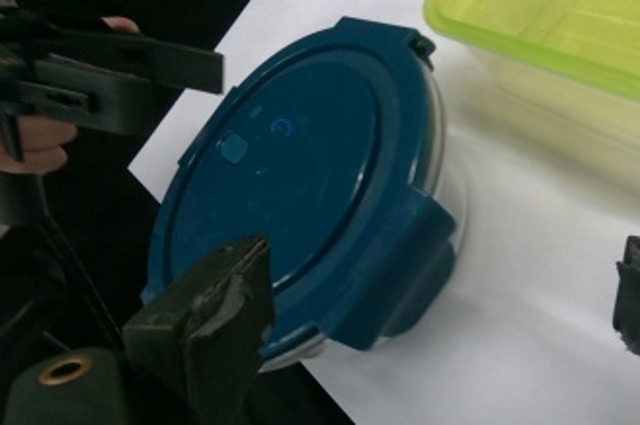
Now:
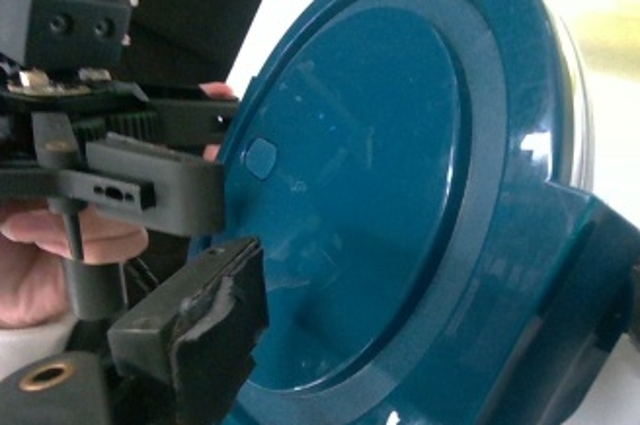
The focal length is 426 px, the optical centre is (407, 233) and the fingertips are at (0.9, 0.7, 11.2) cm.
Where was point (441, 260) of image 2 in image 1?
[347, 226]
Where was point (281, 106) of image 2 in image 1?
[255, 113]
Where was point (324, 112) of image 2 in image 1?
[287, 124]
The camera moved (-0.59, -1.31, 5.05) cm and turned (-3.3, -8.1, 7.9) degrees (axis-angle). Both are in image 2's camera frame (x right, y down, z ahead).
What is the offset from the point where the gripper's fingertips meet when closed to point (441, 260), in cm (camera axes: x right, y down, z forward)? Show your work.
In image 1: (347, 226)
Lens distortion: small
Without the rotation = (347, 226) rotated by (3.3, 8.1, -7.9) degrees = (405, 206)
Disparity in y = 206 − 260 = -54 px
Pixels from centre = 206 − 233 = -27 px
Depth = (focal length × move down − pixels from centre × move ahead) / disparity = (426 × (-1.31) − (-27) × 5.05) / (-54) = (-558.06 − (-136.35)) / (-54) = -421.71 / (-54) = 7.8 cm
Right of the camera = (x − centre x) × depth / focal length = (441 − 407) × 7.8 / 426 = 0.6 cm
Down from the camera = (y − centre y) × depth / focal length = (260 − 233) × 7.8 / 426 = 0.5 cm
Offset = (right, down, depth) − fingertips = (0.6, 0.5, 7.8) − (0.9, 0.7, 11.2) = (-0.3, -0.2, -3.4) cm
If I closed now, would that point be between the fingertips? maybe
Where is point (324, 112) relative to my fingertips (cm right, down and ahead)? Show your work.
In image 1: (287, 124)
Lens distortion: small
Without the rotation = (287, 124) rotated by (3.3, 8.1, -7.9) degrees = (333, 115)
Disparity in x = 333 − 324 = 9 px, too small to triangulate
Estimated depth ≈ 12.2 cm
Right of the camera = (x − centre x) × depth / focal length = (324 − 407) × 12.2 / 426 = -2.4 cm
Down from the camera = (y − centre y) × depth / focal length = (112 − 233) × 12.2 / 426 = -3.5 cm
Offset = (right, down, depth) − fingertips = (-2.4, -3.5, 12.2) − (0.9, 0.7, 11.2) = (-3.3, -4.2, 1.0) cm
If I closed now, would that point be between the fingertips? no
